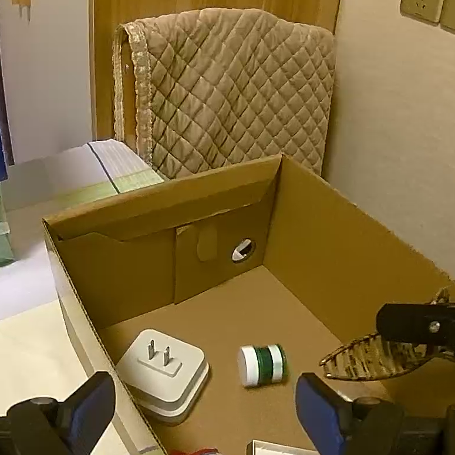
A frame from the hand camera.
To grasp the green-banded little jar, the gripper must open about 39 mm.
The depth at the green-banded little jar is 334 mm.
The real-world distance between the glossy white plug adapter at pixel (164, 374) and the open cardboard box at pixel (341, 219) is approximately 181 mm.
